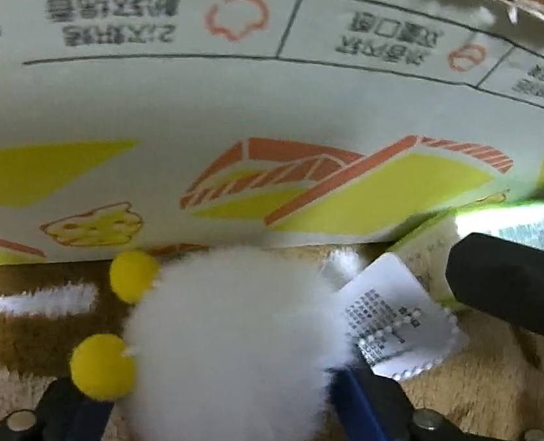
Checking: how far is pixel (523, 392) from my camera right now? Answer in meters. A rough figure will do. Estimated at 0.15 m.
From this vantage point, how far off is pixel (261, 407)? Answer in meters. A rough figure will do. The depth is 0.09 m.
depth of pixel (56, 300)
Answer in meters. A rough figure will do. Close to 0.12 m.
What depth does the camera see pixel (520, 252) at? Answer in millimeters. 85 mm or so.
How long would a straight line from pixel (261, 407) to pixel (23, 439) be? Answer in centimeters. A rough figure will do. About 5 cm apart.
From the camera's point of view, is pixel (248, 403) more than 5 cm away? Yep.
